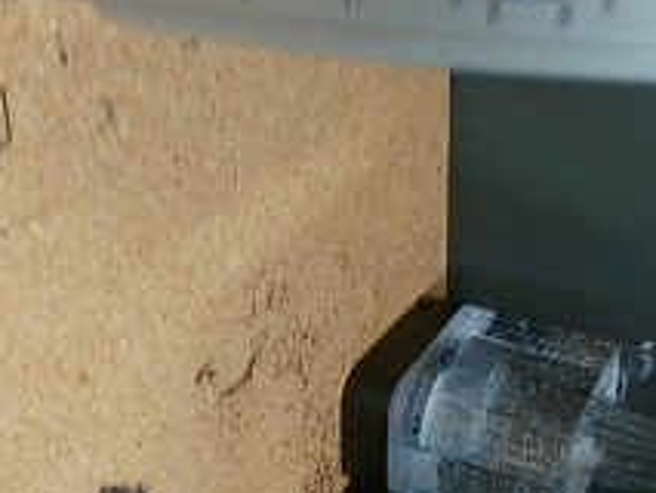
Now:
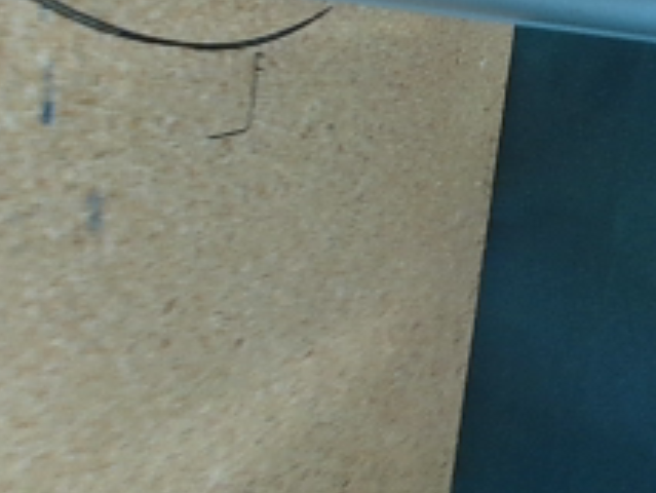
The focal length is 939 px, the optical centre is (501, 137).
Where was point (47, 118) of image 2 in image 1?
[64, 61]
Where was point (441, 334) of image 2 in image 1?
[417, 144]
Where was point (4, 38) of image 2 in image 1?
[26, 23]
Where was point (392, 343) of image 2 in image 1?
[369, 158]
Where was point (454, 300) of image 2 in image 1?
[425, 117]
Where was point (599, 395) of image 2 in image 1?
[549, 180]
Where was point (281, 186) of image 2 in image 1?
[247, 65]
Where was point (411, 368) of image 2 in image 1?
[390, 173]
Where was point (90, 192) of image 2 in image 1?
[104, 100]
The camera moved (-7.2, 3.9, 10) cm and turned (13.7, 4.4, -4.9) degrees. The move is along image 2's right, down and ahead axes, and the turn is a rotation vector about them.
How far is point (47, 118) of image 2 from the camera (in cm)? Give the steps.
Match in image 1: (64, 61)
Lens distortion: small
Corrected for the turn = (64, 61) rotated by (-13.7, -4.4, 4.9) degrees = (-31, 246)
Shift in y = 246 - 118 = 128 px
Pixels from centre = 246 - 137 = 109 px
Depth = (focal length * move down - pixels from centre * move ahead) / shift = (939 * 3.9 - 109 * 10) / 128 = (3662.1 - 1090) / 128 = 2572.1 / 128 = 20.1 cm
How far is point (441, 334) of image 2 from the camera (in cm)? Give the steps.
Match in image 1: (417, 144)
Lens distortion: small
Corrected for the turn = (417, 144) rotated by (-13.7, -4.4, 4.9) degrees = (330, 364)
Shift in x = 330 - 441 = -111 px
Pixels from centre = 330 - 501 = -171 px
Depth = (focal length * move right - pixels from centre * move ahead) / shift = (939 * (-7.2) - (-171) * 10) / (-111) = (-6760.8 - (-1710)) / (-111) = -5050.8 / (-111) = 45.5 cm
